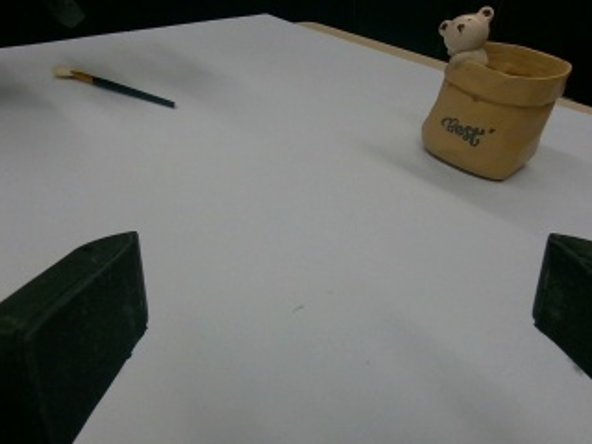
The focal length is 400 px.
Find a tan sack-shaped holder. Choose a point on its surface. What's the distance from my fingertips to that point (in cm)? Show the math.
Where the fingertips would meet: pixel (336, 244), depth ≈ 11.2 cm
Tan sack-shaped holder: pixel (485, 121), depth ≈ 27.0 cm
Ahead = object depth - fingertip depth = 27.0 - 11.2 = 15.8 cm
Right of the fingertips ≈ 11.3 cm
Down from the fingertips ≈ -7.4 cm
Straight-line distance = sqrt(ahead^2 + right^2 + down^2) = sqrt(15.8^2 + 11.3^2 + (-7.4)^2) = 20.8 cm
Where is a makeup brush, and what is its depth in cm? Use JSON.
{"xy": [63, 71], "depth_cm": 42.6}
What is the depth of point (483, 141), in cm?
27.7
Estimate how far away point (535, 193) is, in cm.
28.3
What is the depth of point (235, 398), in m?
0.16
